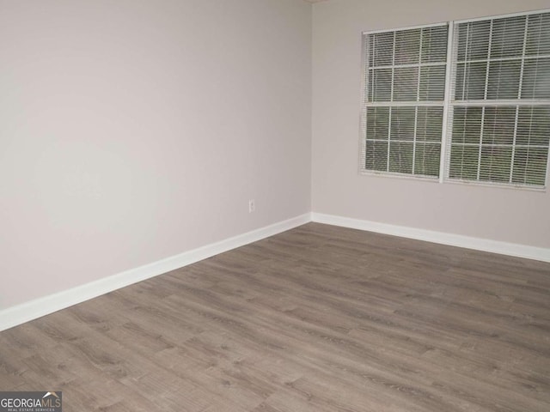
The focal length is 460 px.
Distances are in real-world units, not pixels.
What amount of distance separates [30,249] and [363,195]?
3.19 meters

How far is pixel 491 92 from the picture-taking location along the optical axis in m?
3.96

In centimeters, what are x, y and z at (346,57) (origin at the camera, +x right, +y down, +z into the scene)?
(74, -152, 473)

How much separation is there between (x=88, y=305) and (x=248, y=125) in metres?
2.12

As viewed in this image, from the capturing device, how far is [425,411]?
1.98 metres

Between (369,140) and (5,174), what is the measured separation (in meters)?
3.32

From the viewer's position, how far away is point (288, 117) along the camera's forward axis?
4785mm

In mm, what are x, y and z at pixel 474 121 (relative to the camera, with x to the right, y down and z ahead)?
(1772, -751, 4090)

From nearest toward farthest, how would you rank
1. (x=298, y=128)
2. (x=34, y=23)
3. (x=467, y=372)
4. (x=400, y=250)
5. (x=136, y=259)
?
(x=467, y=372) → (x=34, y=23) → (x=136, y=259) → (x=400, y=250) → (x=298, y=128)

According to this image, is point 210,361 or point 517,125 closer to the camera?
point 210,361

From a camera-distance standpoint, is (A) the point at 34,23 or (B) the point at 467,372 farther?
(A) the point at 34,23

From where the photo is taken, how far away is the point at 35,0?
106 inches

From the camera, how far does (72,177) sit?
2.99 metres

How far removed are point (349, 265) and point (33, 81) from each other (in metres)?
2.61

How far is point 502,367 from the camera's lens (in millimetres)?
2307

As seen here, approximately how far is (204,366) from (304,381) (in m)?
0.51

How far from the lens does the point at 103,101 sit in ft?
10.2

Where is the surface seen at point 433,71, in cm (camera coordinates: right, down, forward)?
(146, -124, 425)

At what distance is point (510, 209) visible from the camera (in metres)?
4.00

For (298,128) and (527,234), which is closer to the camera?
(527,234)

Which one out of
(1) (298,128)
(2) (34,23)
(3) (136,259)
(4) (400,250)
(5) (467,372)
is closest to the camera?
(5) (467,372)

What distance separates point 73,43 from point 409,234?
3377 millimetres

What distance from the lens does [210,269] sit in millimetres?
3732
